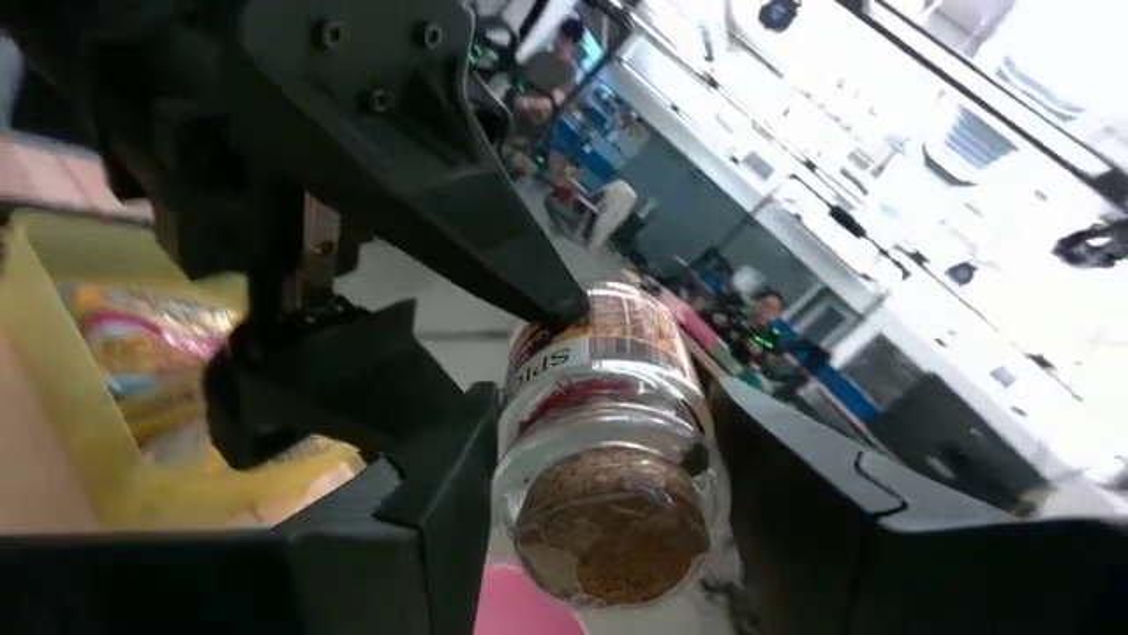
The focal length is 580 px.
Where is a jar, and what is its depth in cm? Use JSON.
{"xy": [608, 477], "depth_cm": 7.9}
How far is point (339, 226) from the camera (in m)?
0.159
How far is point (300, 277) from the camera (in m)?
0.163
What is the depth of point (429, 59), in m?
0.128
